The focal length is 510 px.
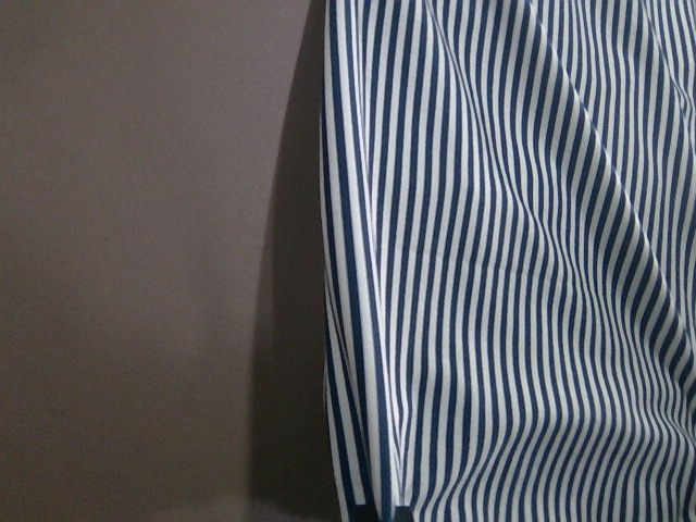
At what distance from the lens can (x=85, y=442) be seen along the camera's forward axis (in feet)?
0.505

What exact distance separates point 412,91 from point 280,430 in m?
0.142

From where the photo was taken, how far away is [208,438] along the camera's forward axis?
0.168 metres

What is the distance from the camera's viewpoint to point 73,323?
0.517ft

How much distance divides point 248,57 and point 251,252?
76 millimetres

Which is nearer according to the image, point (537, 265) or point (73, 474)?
point (73, 474)

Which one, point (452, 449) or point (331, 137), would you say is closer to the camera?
point (331, 137)

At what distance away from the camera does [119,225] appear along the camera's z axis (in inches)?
6.56

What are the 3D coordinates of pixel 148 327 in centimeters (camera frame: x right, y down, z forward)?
(-6.5, 2.1, 16.6)

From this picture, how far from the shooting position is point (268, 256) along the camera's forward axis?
18.4 centimetres

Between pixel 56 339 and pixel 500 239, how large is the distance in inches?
6.69

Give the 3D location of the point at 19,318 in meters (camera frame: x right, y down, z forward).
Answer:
(-0.099, 0.016, 0.152)

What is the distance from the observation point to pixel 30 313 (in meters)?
0.153

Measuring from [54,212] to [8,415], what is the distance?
6.2cm

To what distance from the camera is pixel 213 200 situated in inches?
7.07

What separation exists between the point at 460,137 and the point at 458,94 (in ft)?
0.064

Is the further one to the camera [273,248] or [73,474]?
[273,248]

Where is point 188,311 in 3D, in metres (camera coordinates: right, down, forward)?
(-0.054, 0.016, 0.171)

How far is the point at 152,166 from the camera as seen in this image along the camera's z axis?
0.569ft

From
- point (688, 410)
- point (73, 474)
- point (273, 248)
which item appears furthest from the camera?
point (688, 410)

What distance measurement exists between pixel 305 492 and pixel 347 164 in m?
0.114

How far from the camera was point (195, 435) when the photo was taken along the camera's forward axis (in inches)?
6.55

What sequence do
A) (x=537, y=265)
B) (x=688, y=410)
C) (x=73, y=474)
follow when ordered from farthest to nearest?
1. (x=688, y=410)
2. (x=537, y=265)
3. (x=73, y=474)
